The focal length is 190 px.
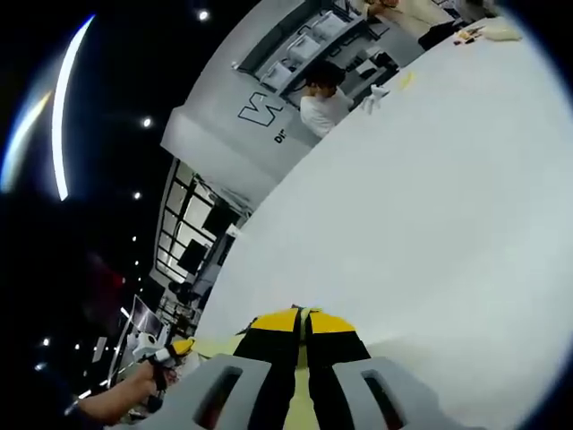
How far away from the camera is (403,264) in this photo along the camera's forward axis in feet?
0.542

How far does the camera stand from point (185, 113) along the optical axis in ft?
6.748

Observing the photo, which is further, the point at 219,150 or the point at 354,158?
the point at 219,150

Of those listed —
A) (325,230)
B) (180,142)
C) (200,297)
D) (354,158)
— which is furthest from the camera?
(200,297)

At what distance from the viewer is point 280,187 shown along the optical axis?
3.215 feet

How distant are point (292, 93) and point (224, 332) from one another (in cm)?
252.5

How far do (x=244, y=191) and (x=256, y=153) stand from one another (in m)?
0.577

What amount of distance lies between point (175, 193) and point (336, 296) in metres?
4.545

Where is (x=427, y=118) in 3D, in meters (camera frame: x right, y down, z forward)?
(0.240, -0.195, 0.247)

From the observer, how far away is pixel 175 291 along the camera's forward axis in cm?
282.4

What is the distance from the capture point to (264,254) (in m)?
0.534

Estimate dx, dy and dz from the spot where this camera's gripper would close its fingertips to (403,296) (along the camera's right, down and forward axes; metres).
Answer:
(0.085, 0.010, 0.017)

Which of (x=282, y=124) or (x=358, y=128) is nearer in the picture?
(x=358, y=128)

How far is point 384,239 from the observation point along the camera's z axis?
0.681 feet

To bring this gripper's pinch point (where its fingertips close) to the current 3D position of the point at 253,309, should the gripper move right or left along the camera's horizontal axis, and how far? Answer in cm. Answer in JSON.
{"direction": "left", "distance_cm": 10.5}

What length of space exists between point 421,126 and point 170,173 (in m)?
4.375

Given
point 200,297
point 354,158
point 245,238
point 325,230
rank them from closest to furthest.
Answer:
point 325,230 → point 354,158 → point 245,238 → point 200,297

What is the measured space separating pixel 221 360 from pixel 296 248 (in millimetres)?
334

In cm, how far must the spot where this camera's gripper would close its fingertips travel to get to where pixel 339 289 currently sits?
10.3

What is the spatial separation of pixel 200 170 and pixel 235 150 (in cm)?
64.5

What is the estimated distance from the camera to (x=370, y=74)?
140.1 cm

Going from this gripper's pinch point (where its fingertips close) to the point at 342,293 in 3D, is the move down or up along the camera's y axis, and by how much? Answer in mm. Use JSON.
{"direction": "down", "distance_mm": 27}

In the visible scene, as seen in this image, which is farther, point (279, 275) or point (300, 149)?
point (300, 149)

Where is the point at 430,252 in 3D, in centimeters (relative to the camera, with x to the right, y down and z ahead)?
(12.5, 2.6, 14.6)

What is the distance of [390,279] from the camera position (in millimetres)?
168

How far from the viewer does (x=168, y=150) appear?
2.363m

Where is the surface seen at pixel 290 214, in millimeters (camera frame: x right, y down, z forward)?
(-19, -29, 558)
